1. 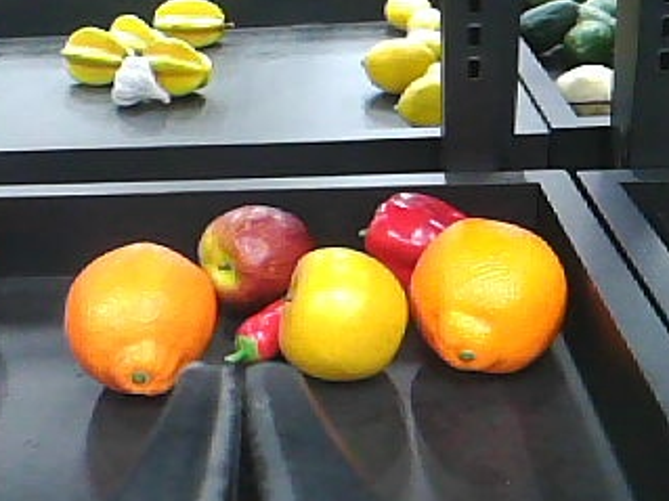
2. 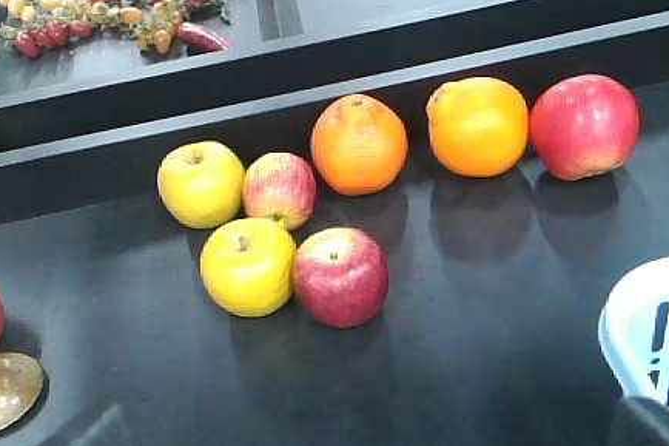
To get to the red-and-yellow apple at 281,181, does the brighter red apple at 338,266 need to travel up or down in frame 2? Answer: Up.
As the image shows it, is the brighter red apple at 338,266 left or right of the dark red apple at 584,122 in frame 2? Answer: Left.
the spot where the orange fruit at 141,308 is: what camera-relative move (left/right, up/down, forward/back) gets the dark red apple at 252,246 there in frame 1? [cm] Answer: Left: 6.5 centimeters / down: 3.1 centimeters / back: 9.0 centimeters.
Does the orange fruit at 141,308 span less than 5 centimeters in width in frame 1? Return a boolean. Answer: False
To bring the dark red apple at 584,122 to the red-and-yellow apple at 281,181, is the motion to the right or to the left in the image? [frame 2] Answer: Left.
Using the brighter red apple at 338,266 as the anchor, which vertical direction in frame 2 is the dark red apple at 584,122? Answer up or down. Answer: Up.
